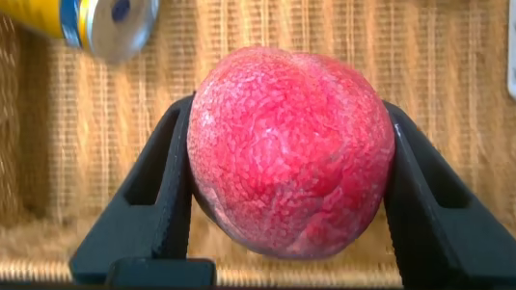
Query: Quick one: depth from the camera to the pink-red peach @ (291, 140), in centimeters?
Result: about 8.4 centimeters
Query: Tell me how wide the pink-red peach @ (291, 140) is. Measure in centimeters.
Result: about 6.4 centimeters
